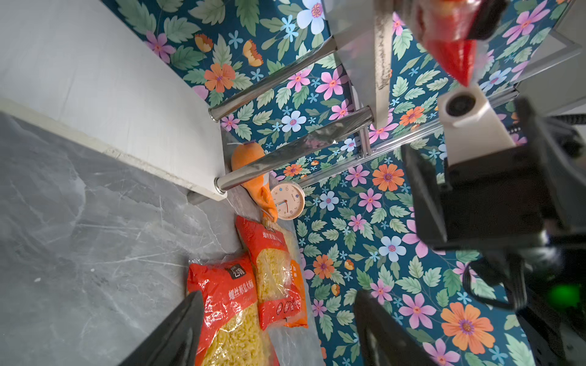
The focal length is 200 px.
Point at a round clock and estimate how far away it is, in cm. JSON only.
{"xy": [287, 193], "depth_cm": 68.3}
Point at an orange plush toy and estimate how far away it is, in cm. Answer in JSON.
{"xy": [249, 153], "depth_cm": 50.8}
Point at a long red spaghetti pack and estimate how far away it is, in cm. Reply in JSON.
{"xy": [263, 240], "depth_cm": 45.7}
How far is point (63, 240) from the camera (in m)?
0.202
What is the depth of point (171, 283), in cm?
28.8
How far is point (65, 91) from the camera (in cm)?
19.0
